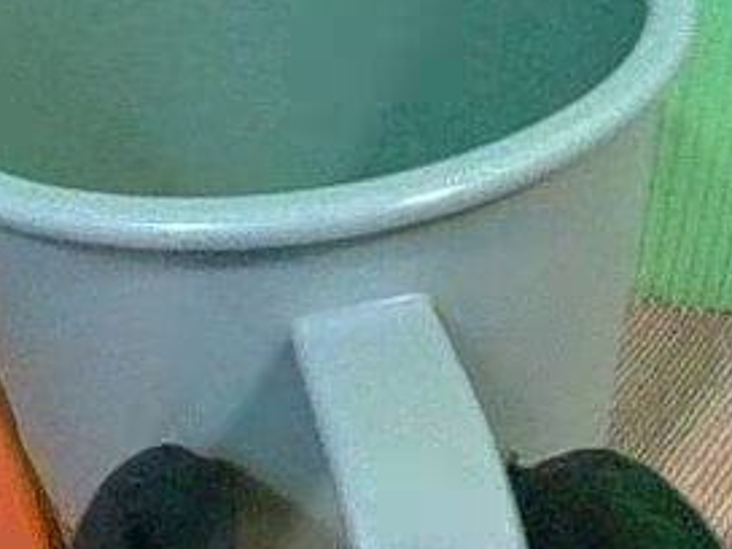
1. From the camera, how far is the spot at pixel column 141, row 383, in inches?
4.3in
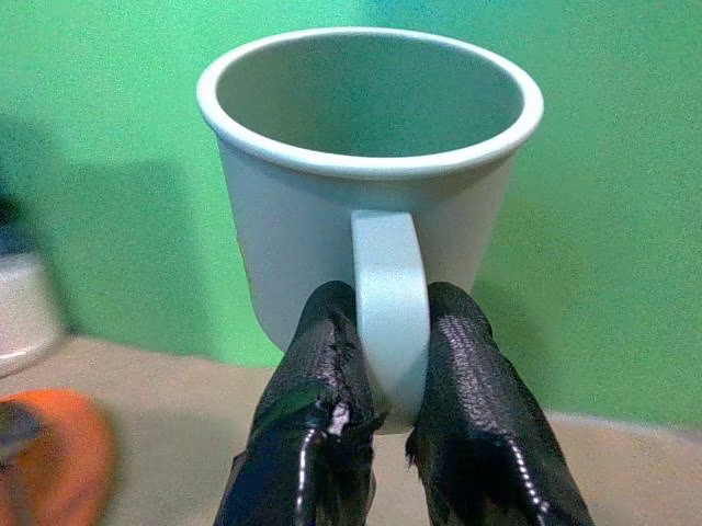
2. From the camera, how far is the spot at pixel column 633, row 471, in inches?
10.6in
